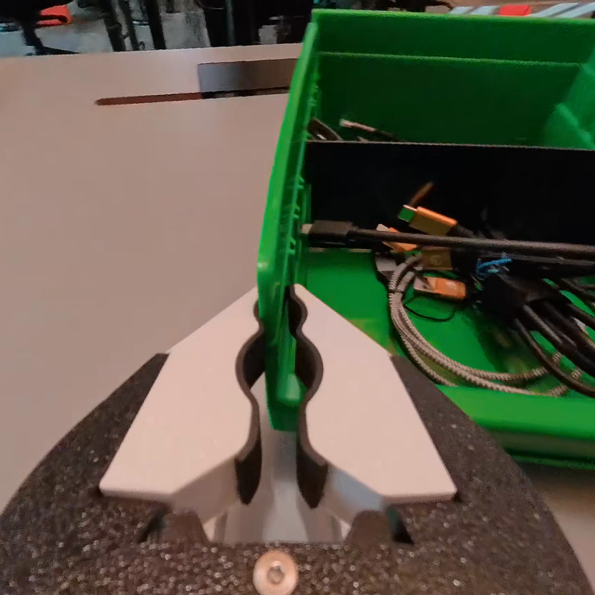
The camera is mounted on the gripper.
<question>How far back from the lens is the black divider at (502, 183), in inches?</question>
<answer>About 9.2 in</answer>
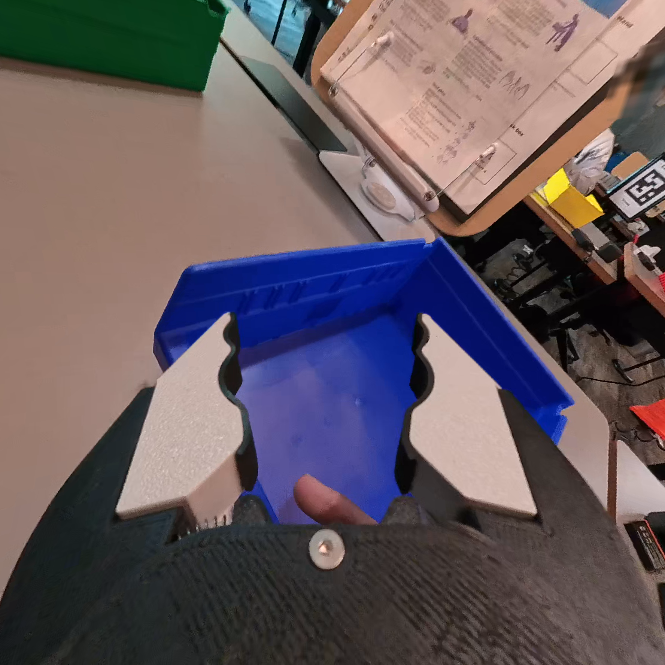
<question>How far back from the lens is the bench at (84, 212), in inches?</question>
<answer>About 10.1 in</answer>
